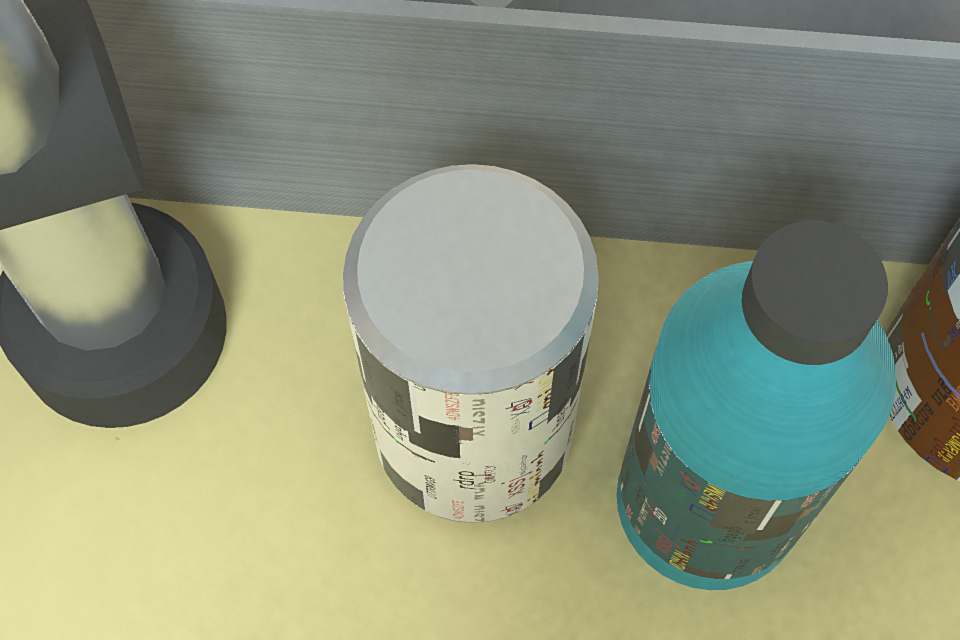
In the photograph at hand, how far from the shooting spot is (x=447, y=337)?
1.113 ft

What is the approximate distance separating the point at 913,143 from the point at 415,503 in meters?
0.193

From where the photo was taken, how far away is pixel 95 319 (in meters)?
0.414

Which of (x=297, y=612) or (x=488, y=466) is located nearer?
(x=488, y=466)

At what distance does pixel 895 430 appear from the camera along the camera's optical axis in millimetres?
458

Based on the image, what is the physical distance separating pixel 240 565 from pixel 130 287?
97 mm

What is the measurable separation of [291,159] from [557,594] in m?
0.169

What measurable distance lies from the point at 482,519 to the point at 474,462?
0.057 meters

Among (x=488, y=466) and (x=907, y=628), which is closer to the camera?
(x=488, y=466)

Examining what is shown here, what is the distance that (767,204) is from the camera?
457 mm

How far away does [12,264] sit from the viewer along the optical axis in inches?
15.06

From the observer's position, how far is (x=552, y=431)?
1.279ft

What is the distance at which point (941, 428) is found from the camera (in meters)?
0.425

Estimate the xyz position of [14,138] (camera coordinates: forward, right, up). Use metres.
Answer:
(0.314, -0.107, 0.042)

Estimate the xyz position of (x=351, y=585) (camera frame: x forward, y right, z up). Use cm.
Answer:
(43.7, -4.1, -8.5)

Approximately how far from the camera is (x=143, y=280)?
0.419 meters

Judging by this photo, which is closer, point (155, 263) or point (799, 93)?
point (799, 93)
